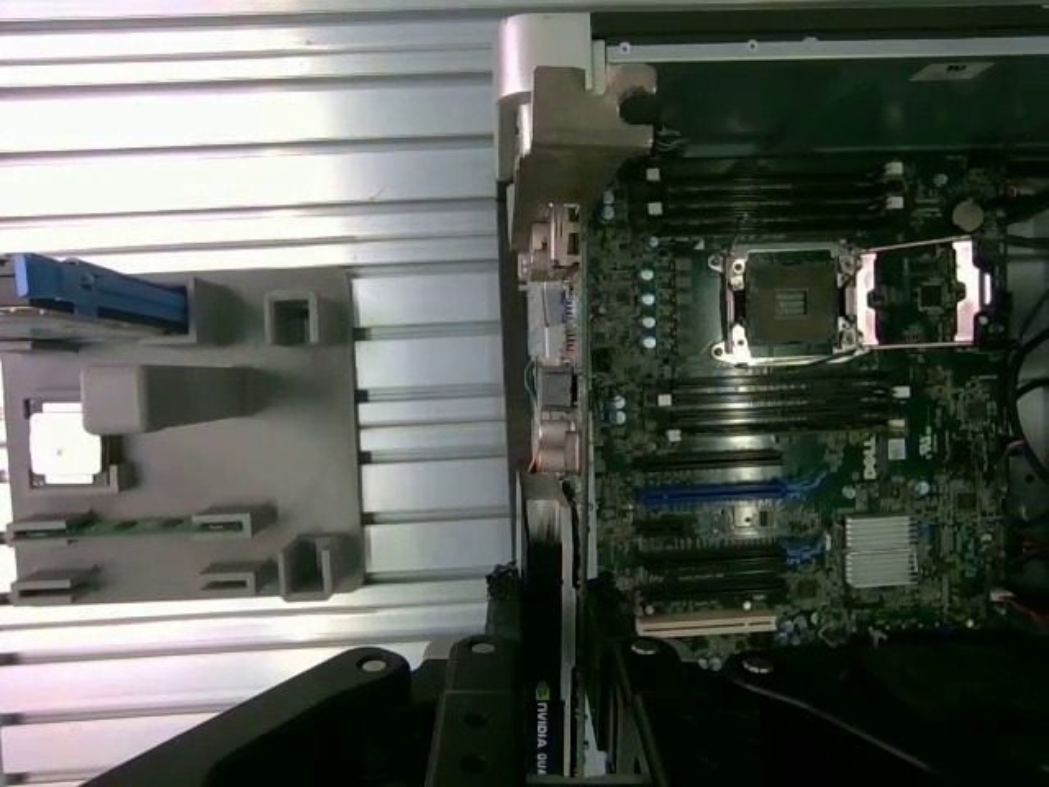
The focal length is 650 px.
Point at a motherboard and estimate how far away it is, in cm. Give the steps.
Position in the image: (792, 320)
Opposite edges: (791, 161), (791, 645)
Apparent size = 645 - 161 = 484 px
Physical size ~ 30.4 cm
Depth = focal length * physical size / apparent size = 650 * 30.4 / 484 = 40.8 cm
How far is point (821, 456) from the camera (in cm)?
40.7
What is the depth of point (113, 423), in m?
0.267
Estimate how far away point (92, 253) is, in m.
0.409
